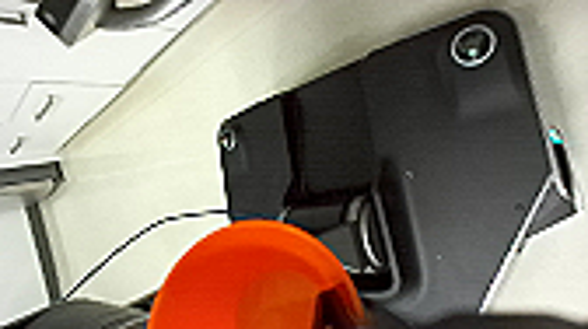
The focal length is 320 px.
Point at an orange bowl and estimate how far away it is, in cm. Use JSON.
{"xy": [253, 281], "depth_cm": 17.0}
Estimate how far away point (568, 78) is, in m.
0.588
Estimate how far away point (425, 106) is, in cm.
48.7
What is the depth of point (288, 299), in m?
0.164
